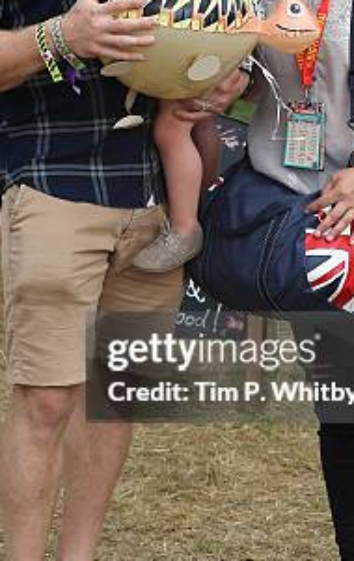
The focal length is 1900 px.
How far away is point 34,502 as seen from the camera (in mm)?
3894

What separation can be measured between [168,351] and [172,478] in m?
1.64

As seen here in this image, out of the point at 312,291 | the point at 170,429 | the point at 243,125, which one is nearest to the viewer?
the point at 312,291

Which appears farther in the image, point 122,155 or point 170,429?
point 170,429

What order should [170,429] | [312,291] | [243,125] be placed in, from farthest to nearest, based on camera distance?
[170,429], [243,125], [312,291]

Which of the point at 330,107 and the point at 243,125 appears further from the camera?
the point at 243,125

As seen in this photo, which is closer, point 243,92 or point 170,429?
point 243,92

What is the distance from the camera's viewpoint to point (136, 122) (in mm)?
3739

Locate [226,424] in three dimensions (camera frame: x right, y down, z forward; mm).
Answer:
(149, 433, 5781)

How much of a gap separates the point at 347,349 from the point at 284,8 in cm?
67

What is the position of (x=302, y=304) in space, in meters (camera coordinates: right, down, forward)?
(0.24, 0.05, 3.60)

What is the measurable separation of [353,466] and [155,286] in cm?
59

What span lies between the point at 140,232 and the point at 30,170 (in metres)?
0.26

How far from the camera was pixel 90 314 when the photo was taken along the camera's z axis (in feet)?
12.6

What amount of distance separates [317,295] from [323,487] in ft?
5.90

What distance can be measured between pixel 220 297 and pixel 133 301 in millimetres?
240

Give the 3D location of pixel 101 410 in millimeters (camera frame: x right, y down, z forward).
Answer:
(-156, 269, 3958)

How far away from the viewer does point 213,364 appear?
3.81 metres

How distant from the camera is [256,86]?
3.82m

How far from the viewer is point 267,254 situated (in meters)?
3.65

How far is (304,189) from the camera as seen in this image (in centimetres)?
375

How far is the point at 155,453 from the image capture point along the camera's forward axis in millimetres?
5548

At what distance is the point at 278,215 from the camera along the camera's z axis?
368 cm
